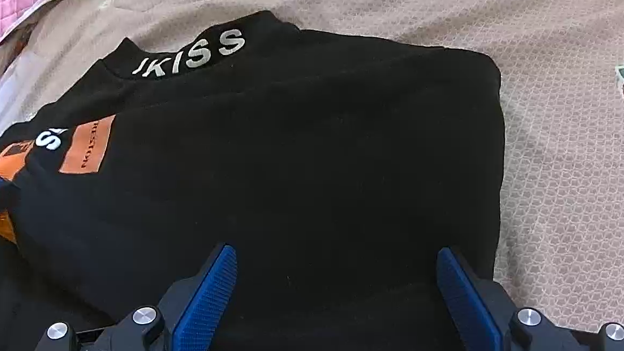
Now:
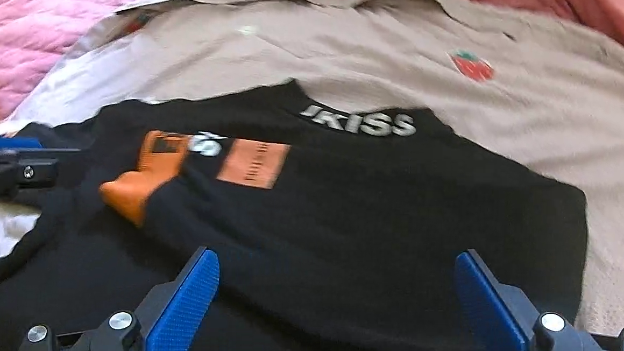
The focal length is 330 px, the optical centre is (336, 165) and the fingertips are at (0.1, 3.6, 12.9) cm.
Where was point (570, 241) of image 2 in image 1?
[480, 132]
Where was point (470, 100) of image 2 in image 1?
out of view
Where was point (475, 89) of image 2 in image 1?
out of view
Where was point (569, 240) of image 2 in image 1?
[479, 130]
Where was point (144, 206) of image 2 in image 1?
[11, 222]
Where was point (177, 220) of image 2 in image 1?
[36, 231]
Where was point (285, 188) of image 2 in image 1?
[117, 164]
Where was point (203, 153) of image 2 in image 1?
[46, 148]
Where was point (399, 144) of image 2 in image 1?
[232, 66]
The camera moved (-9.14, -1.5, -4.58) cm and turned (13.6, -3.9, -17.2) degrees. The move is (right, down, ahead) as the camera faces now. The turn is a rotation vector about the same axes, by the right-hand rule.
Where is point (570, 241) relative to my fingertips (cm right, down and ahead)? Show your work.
Match in image 1: (480, 132)
Lens distortion: too large to triangulate
Estimated depth ≈ 17.3 cm
Right of the camera ≈ 15.4 cm
Down from the camera ≈ 5.0 cm
From the fingertips = (right, down, depth) - fingertips = (15.4, 5.0, 17.3) - (0.1, 3.6, 12.9) = (15.3, 1.4, 4.4) cm
Would the fingertips close on that exact spot? no
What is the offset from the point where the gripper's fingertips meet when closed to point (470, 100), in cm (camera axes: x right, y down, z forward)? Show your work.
Match in image 1: out of view, so can't triangulate
Estimated depth ≈ 30.1 cm
Right of the camera ≈ 13.1 cm
Down from the camera ≈ -6.4 cm
From the fingertips = (right, down, depth) - fingertips = (13.1, -6.4, 30.1) - (0.1, 3.6, 12.9) = (13.0, -10.0, 17.2) cm
Would the fingertips close on that exact spot? no
